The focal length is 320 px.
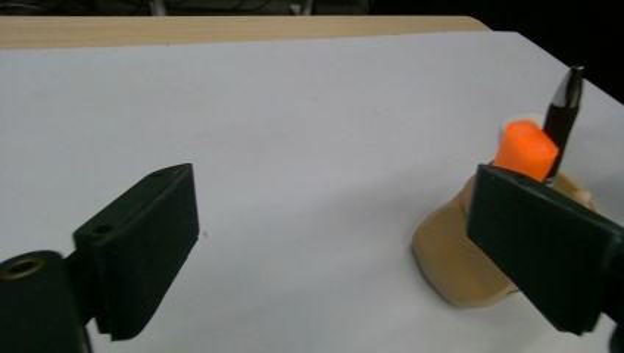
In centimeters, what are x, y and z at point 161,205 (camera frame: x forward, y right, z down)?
(7.3, -3.4, 0.6)

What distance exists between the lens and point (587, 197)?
13.8 centimetres

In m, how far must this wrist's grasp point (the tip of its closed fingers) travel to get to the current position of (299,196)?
0.134

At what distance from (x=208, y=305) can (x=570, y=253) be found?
17.2cm

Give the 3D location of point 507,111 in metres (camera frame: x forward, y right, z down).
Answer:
(0.391, 0.240, -0.081)

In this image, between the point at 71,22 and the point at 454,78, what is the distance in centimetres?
45.2

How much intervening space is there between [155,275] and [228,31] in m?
0.399

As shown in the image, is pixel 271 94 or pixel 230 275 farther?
pixel 271 94

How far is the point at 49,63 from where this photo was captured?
0.274 m

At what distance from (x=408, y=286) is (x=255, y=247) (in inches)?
4.19

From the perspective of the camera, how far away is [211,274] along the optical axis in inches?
7.60

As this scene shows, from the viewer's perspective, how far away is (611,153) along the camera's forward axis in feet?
1.246

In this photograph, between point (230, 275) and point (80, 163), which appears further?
point (80, 163)

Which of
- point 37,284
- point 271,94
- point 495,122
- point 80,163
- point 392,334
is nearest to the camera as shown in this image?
point 37,284

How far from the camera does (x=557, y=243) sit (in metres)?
0.070

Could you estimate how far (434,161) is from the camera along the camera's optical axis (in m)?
0.303

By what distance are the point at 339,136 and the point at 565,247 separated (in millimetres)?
236

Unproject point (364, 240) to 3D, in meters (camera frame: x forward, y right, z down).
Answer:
(0.232, 0.038, 0.046)

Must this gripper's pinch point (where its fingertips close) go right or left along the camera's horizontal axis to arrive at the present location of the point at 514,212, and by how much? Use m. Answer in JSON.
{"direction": "right", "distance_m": 0.042}

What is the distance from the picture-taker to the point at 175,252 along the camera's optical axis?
0.259ft

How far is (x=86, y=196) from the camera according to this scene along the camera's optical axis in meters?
0.206

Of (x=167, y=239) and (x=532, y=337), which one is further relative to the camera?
(x=532, y=337)

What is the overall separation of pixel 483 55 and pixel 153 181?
0.529 metres

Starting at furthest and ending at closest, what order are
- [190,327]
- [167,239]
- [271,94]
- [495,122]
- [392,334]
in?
[495,122]
[271,94]
[392,334]
[190,327]
[167,239]

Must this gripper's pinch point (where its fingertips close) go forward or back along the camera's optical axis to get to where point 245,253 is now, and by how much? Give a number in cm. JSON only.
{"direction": "forward", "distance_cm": 9.4}

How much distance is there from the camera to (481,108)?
1.252ft

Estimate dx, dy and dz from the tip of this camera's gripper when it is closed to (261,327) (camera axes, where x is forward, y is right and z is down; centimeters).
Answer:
(6.9, -3.9, 8.3)
